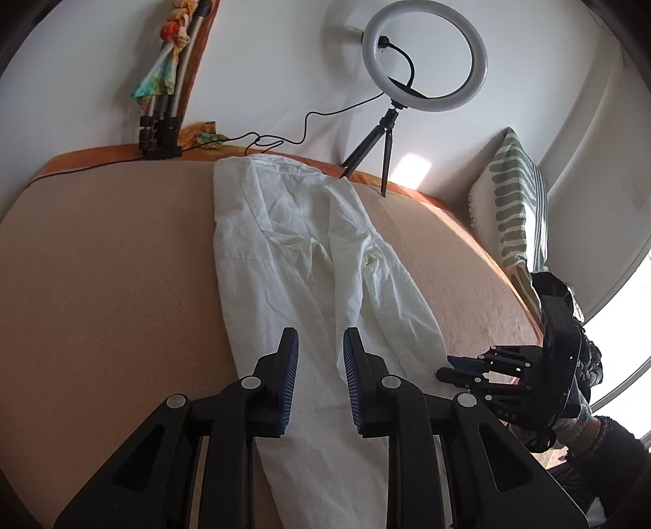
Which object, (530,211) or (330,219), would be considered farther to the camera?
(530,211)

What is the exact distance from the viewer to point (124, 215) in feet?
0.765

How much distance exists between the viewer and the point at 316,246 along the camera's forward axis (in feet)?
0.927

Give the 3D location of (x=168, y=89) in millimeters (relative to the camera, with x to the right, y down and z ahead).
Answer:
(-238, -281, 257)

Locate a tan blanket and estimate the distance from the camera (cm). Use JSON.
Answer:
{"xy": [106, 293], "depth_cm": 16.7}

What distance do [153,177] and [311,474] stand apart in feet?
1.357

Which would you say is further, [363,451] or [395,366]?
[395,366]

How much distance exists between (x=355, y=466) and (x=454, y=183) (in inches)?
35.09

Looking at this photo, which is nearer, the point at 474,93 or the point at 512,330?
the point at 474,93

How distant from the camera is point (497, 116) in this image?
21.90 inches

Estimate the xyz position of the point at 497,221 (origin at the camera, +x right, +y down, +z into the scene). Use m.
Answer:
(0.608, -0.165, 0.692)

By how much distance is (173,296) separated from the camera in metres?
0.200

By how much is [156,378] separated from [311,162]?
51.7 cm

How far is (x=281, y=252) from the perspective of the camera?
26.1cm

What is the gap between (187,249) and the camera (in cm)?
24.2

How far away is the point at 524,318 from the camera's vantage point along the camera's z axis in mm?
476

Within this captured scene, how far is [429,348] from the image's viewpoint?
0.267 m

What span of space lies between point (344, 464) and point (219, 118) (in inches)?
21.71
